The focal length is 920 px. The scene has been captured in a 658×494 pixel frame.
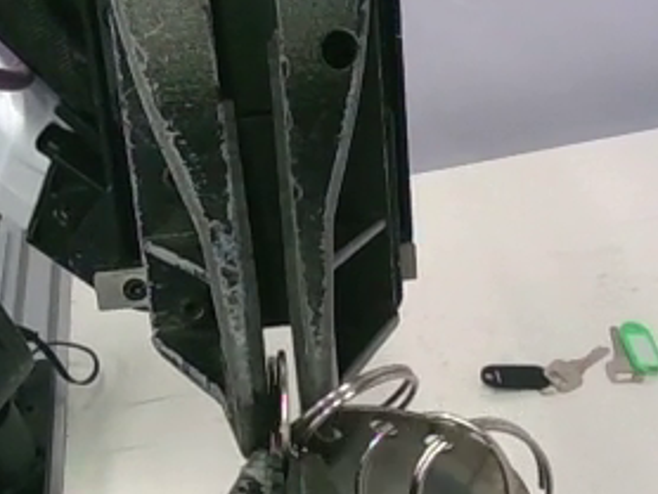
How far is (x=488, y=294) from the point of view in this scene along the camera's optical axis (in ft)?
2.30

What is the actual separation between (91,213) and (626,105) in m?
0.68

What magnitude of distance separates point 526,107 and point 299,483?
787 millimetres

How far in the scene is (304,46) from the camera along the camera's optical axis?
184mm

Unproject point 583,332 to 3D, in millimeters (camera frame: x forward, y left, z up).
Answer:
(662, -181, -61)

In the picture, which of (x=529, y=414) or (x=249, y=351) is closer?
(x=249, y=351)

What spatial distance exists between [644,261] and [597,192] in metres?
0.09

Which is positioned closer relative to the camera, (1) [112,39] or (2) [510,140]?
(1) [112,39]

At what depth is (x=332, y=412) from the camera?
0.494 feet

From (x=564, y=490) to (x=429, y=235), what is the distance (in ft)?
0.86

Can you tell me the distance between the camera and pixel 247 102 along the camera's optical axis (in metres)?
0.19

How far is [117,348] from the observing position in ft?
2.29

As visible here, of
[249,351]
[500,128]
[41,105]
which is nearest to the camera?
[249,351]

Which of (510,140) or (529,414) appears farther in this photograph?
(510,140)

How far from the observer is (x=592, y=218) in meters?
0.75

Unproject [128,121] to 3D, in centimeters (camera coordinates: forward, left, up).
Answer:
(19.4, 4.2, 2.6)

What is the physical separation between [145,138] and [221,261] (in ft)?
0.11

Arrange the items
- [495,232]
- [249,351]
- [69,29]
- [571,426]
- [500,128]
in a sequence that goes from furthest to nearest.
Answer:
[500,128] > [495,232] > [571,426] > [69,29] > [249,351]

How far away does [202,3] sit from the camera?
0.19 metres

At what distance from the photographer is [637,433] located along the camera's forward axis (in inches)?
23.20

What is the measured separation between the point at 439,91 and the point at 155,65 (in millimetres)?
682

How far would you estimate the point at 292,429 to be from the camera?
0.16 meters

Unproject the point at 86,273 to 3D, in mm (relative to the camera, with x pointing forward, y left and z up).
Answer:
(349, 92, -10)
